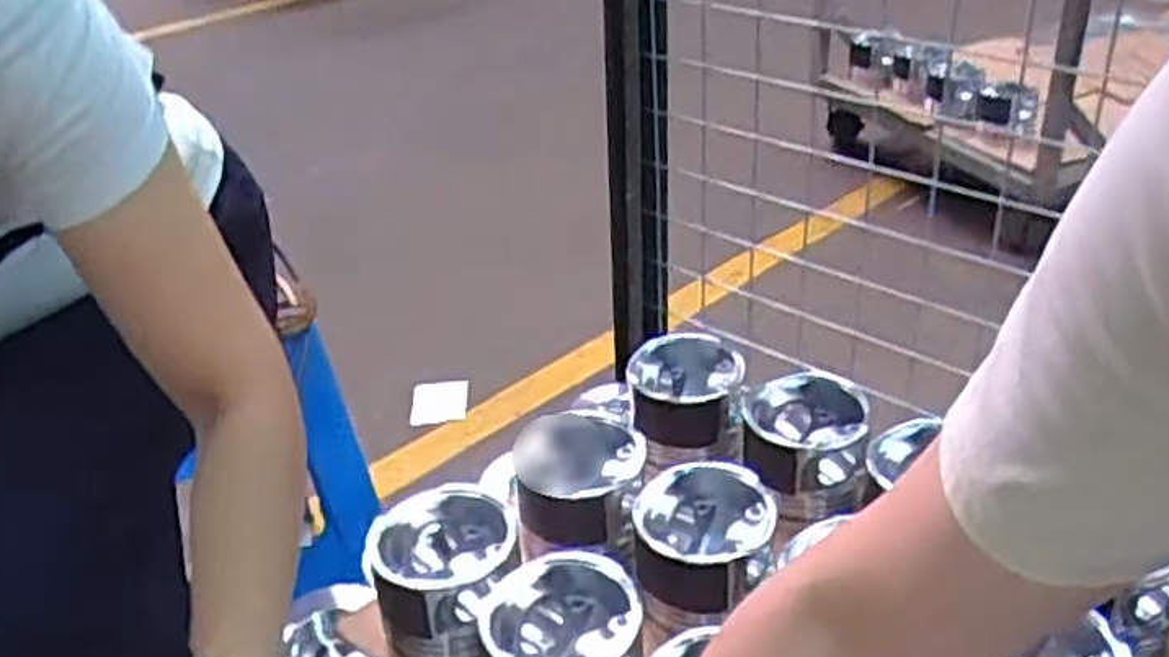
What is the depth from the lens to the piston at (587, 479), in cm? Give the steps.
Opposite edges: (576, 411), (576, 549)
True span across the view ~ 12.1 cm
Span in pixels = 549 - 411 = 138 px
Focal length ~ 1030 px
Depth = focal length * true span / span in pixels = 1030 * 12.1 / 138 = 90.3 cm
